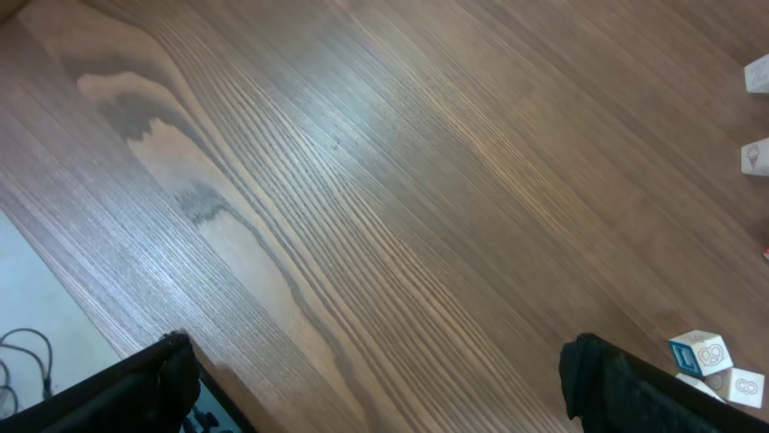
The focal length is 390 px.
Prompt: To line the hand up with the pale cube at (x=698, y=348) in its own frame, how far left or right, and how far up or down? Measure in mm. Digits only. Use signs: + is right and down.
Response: 291, 194

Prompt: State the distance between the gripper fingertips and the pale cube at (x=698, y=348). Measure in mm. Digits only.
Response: 402

